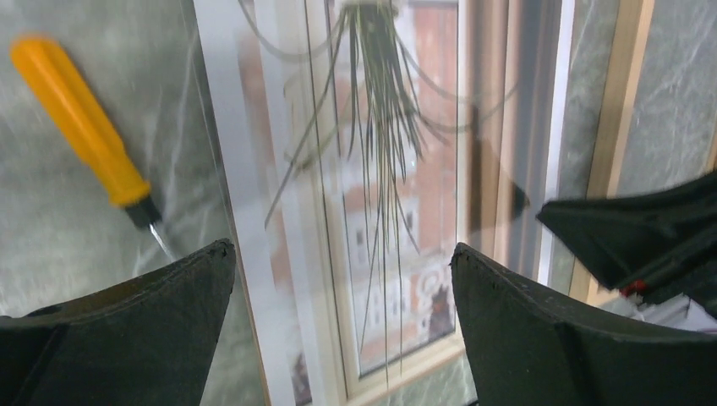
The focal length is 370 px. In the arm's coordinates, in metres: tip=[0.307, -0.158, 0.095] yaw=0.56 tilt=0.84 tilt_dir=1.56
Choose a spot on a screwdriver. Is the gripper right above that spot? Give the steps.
Screwdriver: pixel (46, 68)
Where the gripper would land: (276, 208)
Offset right in the image ≈ -0.097 m
Offset up in the image ≈ 0.071 m
Image right, in the arm's axes = (cos(yaw), sin(yaw)) = (cos(0.56), sin(0.56)) = (0.847, 0.531)
Image up, in the arm's axes = (-sin(yaw), cos(yaw)) = (-0.531, 0.847)
Move = offset right × image right + offset up × image up = -0.097 × (0.847, 0.531) + 0.071 × (-0.531, 0.847) = (-0.120, 0.009) m
Target = tip + move = (0.307, -0.158) + (-0.120, 0.009) = (0.187, -0.149) m
Length of the move = √((-0.120)² + 0.009²) = 0.120 m
Lined up (within 0.02 m)? 0.120 ≥ 0.02, so no
